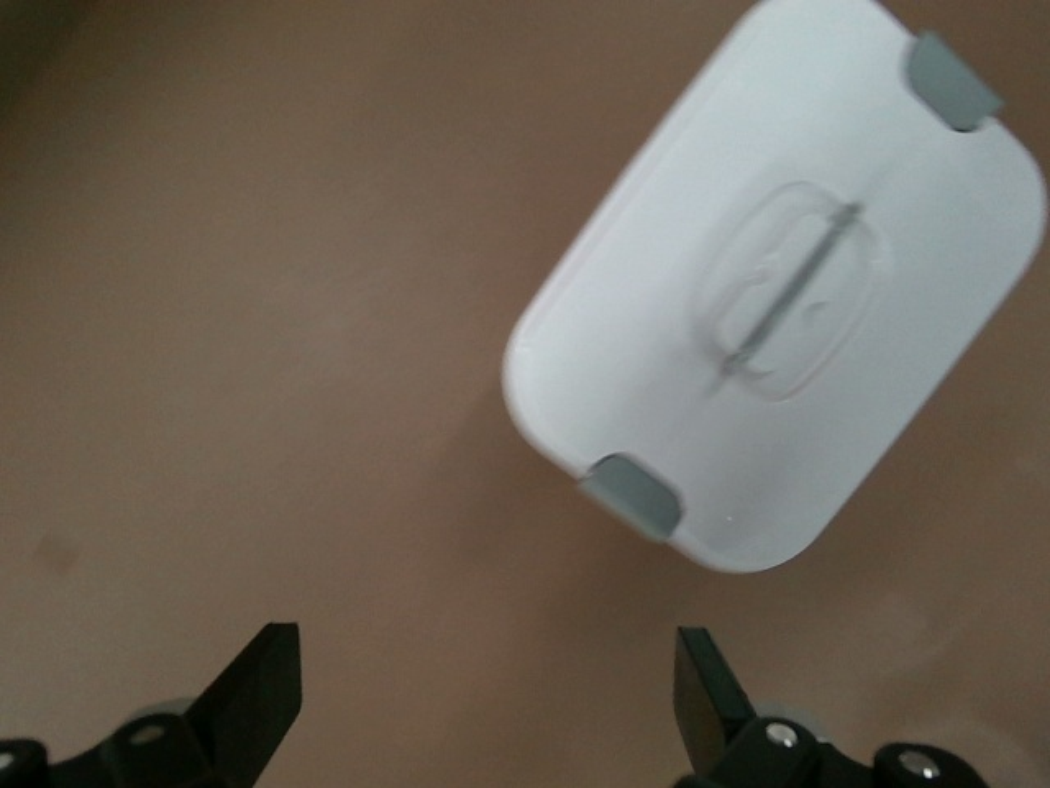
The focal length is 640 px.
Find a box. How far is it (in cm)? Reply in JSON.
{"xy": [658, 330], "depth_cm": 37.7}
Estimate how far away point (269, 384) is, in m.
0.496
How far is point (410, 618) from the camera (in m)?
0.536
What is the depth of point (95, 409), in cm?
48.6
